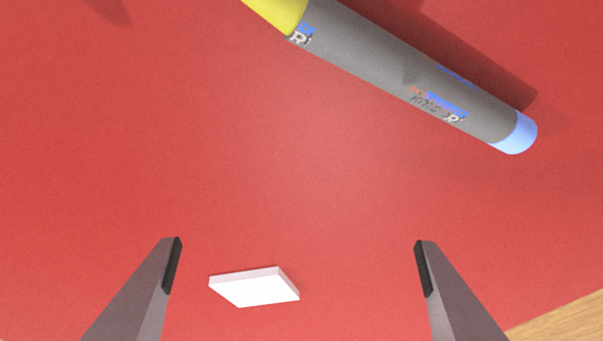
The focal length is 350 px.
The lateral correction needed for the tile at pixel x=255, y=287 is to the left.
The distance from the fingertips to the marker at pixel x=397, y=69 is 6.7 centimetres.
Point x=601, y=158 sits 17.2 centimetres from the gripper's fingertips.
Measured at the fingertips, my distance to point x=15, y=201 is 17.5 centimetres.
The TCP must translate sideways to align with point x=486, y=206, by 11.4 centimetres to the right.
